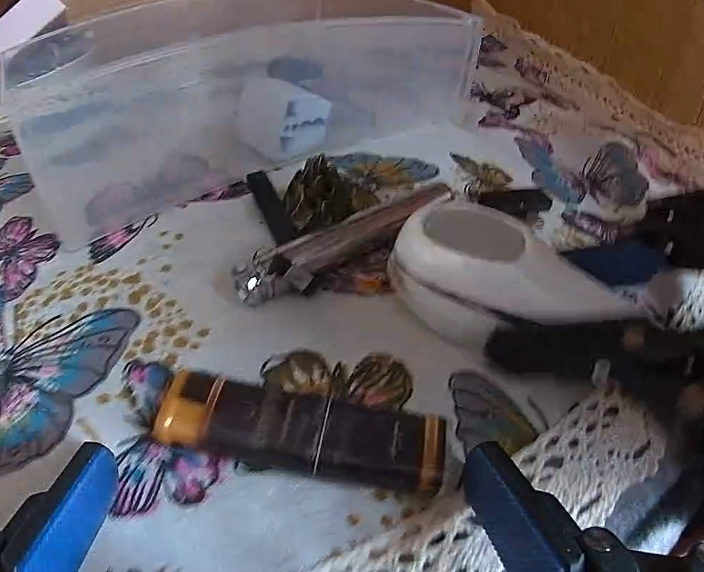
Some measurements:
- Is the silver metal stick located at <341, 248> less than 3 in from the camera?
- No
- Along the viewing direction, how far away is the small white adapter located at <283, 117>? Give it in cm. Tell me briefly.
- Along the camera's viewing axis, the small white adapter located at <283, 117> is 19.2 cm out.
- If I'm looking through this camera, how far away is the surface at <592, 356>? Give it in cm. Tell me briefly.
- Along the camera's viewing axis, the surface at <592, 356> is 10.5 cm out.
